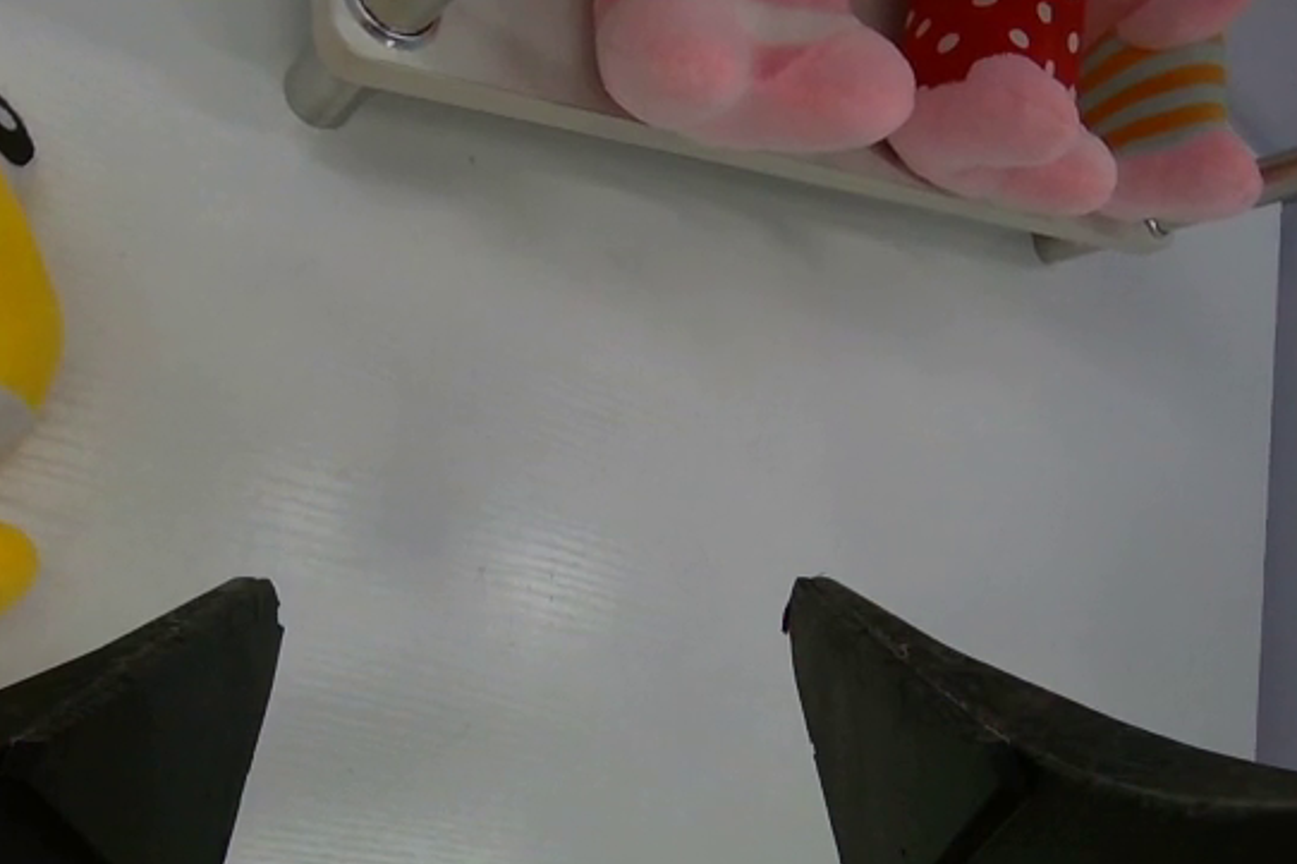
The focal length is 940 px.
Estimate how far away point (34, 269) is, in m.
0.225
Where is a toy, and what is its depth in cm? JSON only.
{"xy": [731, 37], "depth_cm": 25.8}
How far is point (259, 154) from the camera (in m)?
0.309
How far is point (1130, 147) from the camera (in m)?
0.419
